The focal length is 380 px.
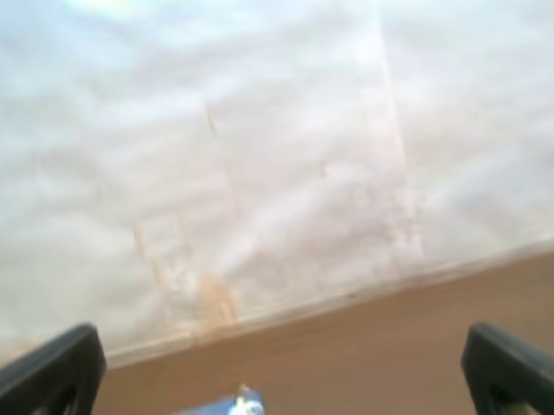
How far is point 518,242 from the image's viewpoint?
0.691 meters

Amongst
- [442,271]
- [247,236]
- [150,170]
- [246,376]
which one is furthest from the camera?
[442,271]

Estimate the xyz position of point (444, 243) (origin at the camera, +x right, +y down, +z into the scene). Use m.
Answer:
(0.305, 0.066, 0.681)

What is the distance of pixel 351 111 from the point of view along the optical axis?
2.021 feet

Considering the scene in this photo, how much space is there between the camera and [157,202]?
624 millimetres

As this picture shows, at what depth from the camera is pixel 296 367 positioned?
56.6cm

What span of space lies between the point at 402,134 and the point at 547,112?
0.258m

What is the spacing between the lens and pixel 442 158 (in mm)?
647

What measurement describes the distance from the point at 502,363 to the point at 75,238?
67.3 cm

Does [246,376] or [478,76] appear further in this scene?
[478,76]

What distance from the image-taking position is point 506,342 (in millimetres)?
79

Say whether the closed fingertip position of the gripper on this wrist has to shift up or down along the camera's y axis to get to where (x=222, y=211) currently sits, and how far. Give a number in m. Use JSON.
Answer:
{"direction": "up", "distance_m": 0.029}

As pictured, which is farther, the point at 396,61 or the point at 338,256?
the point at 338,256

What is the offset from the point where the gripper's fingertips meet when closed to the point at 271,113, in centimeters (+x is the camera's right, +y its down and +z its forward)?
(-0.8, -18.8, 51.0)

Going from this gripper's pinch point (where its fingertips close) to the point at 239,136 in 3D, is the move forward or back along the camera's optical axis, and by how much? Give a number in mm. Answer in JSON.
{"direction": "forward", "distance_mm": 514}

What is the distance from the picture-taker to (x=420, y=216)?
2.186ft

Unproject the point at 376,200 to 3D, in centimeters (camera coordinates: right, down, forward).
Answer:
(17.4, -1.3, 65.4)

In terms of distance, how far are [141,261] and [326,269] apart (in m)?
0.325

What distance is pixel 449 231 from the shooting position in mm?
676

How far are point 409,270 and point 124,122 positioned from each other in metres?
0.554

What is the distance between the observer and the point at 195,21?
566 mm

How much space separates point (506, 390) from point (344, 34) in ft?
1.976

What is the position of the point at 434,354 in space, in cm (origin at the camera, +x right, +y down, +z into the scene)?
(22.1, 20.6, 52.2)

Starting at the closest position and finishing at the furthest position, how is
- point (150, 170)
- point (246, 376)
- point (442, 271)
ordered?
point (246, 376) < point (150, 170) < point (442, 271)

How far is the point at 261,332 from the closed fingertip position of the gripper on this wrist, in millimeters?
604

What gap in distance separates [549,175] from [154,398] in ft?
2.531
